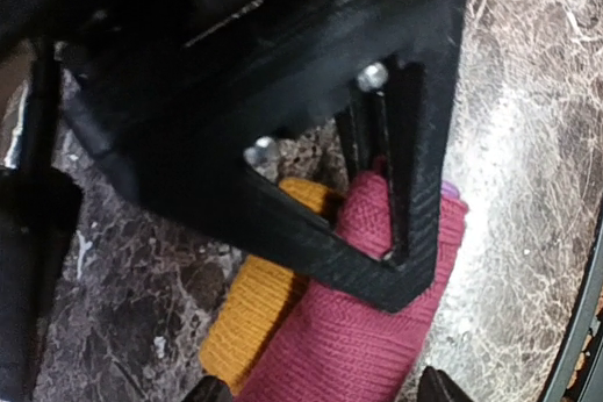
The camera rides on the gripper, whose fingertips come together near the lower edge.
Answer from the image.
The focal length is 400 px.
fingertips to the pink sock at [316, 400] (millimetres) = 4
